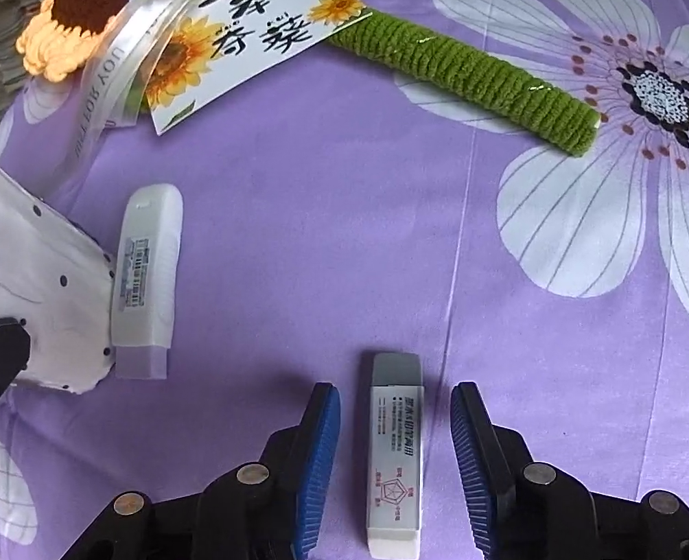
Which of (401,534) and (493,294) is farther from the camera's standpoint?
(493,294)

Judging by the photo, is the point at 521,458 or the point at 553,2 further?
the point at 553,2

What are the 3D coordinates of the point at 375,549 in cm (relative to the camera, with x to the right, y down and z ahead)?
(0.7, 8.1, 10.9)

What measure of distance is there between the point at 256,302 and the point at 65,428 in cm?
10.7

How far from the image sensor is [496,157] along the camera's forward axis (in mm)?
156

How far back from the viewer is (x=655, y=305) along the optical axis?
0.404ft

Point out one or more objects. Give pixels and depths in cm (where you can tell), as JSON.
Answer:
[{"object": "cup", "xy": [1, 296]}, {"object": "sleeve", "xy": [394, 454], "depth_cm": 11.6}, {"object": "card", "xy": [255, 36], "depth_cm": 17.0}, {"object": "green stem", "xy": [468, 63], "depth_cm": 14.9}]

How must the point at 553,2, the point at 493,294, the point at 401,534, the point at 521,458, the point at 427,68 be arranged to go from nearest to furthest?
the point at 521,458 → the point at 401,534 → the point at 493,294 → the point at 427,68 → the point at 553,2

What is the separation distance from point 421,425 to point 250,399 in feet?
0.19

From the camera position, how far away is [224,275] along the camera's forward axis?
0.16m

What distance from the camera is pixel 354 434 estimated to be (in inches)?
5.08

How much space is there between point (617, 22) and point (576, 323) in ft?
0.62

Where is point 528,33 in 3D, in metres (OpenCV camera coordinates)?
(0.091, -0.129, 0.176)

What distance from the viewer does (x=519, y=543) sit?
58mm

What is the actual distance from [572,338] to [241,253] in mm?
124

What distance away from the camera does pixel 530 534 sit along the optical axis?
5.8 cm

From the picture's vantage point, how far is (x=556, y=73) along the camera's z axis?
6.56 inches

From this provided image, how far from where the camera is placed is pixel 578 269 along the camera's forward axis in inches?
5.27
